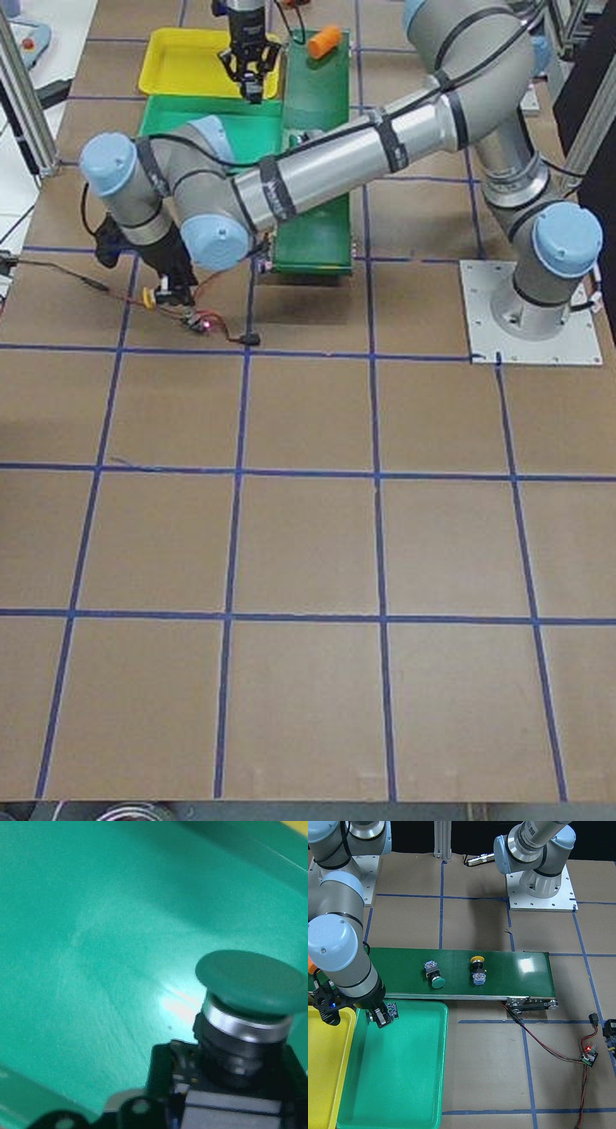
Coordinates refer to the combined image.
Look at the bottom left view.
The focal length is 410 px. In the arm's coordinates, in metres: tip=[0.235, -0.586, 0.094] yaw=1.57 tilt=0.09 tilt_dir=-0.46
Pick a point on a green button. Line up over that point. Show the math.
Green button: pixel (257, 981)
Going straight down, the gripper lands at: (222, 1069)
Error right in the picture ≈ 0.012 m
Error up in the picture ≈ 0.040 m
Picture right, in the arm's axes = (cos(yaw), sin(yaw)) = (cos(1.57), sin(1.57)) = (0.001, 1.000)
Picture up, in the arm's axes = (-sin(yaw), cos(yaw)) = (-1.000, 0.001)
Move = error right × picture right + error up × picture up = 0.012 × (0.001, 1.000) + 0.040 × (-1.000, 0.001) = (-0.040, 0.012) m
Target = tip + move = (0.235, -0.586) + (-0.040, 0.012) = (0.195, -0.574) m
Distance to move = √((-0.040)² + 0.012²) = 0.042 m
Lined up already (within 0.02 m)? 0.042 ≥ 0.02, so no
